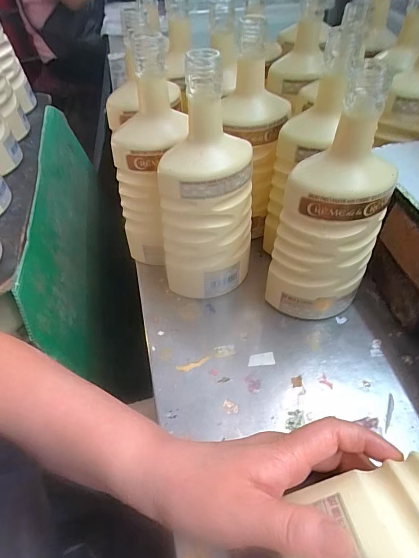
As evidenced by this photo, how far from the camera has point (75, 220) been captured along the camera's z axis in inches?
26.37

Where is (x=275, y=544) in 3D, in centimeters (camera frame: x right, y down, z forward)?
(3.4, 13.5, 18.4)

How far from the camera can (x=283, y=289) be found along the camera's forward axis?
1.310 ft

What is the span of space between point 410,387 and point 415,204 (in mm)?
185

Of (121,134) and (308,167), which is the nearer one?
(308,167)

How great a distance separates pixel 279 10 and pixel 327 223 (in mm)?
512

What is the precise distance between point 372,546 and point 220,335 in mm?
253

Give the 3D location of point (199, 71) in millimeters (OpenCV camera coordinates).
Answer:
(-8, -166, 288)

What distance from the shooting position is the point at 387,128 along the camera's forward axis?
45.2 cm

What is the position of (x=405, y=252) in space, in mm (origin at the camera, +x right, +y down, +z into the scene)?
(209, -29, 385)

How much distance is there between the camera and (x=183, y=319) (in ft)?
1.41

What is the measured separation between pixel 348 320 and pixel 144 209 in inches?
10.62

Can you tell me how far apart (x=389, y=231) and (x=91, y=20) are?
0.97 metres

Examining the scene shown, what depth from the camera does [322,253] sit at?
344 mm

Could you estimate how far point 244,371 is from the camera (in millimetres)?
380

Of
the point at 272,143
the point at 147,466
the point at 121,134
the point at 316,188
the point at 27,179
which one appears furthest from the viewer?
the point at 27,179

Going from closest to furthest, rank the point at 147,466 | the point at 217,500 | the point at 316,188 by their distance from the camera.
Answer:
the point at 217,500 → the point at 147,466 → the point at 316,188

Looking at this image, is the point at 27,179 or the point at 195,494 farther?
the point at 27,179

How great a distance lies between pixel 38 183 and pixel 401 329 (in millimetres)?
580

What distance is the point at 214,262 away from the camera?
1.317ft

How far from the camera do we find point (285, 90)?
480 millimetres

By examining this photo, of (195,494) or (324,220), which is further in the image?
(324,220)

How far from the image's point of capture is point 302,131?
0.37 meters
